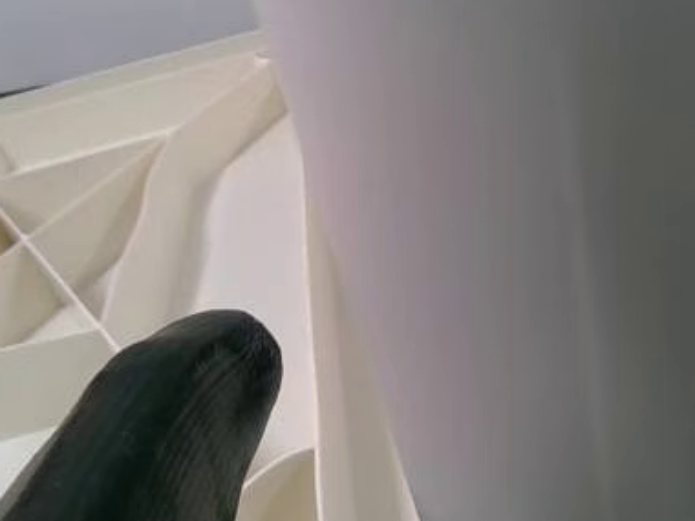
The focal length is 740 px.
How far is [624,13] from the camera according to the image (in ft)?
0.139

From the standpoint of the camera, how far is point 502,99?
47mm

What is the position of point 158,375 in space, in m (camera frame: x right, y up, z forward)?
(-0.019, -0.011, 0.076)

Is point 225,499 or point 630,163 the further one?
point 225,499

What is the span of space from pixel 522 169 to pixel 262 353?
5.0 cm

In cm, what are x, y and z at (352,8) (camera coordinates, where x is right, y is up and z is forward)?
(0.0, 1.7, 5.1)

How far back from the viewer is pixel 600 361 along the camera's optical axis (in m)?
0.054

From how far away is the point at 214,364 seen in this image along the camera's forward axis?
0.081m

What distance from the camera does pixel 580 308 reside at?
5.2cm

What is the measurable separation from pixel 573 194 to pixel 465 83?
0.034 ft

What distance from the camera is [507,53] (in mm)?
45

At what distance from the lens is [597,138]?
0.046m

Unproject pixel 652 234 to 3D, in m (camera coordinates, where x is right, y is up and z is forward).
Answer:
(0.021, 0.002, 0.049)

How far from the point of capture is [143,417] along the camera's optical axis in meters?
0.070

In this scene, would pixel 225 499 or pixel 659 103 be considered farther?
pixel 225 499

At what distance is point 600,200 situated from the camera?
0.157 ft

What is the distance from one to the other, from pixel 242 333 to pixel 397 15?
0.050 metres

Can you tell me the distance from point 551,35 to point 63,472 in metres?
0.052

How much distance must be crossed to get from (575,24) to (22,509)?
5.6 cm
